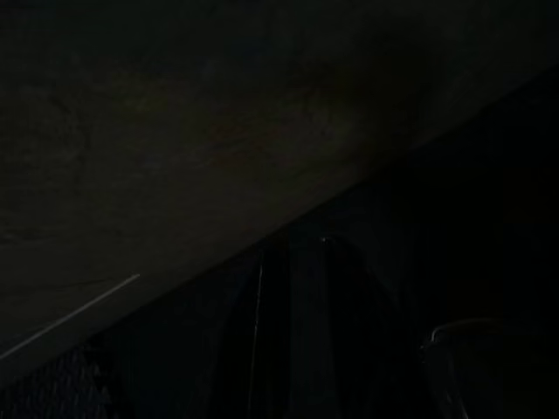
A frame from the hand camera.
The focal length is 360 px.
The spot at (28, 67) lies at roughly 10.1 cm from the camera.
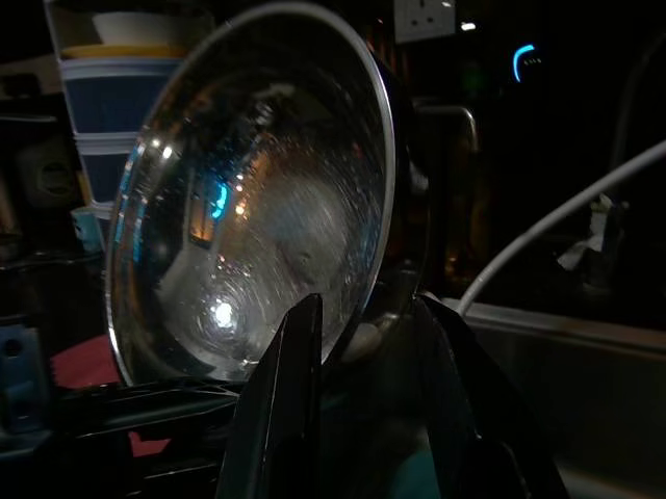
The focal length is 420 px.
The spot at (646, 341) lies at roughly 41.8 cm from the camera.
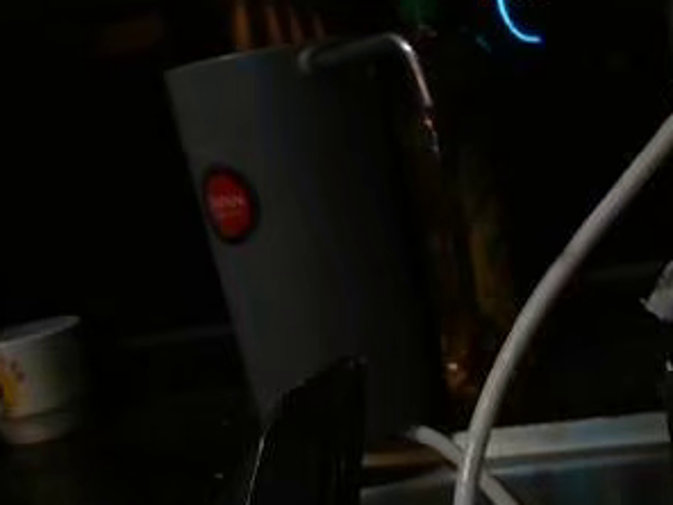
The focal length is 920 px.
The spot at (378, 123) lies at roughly 54.4 cm from the camera.
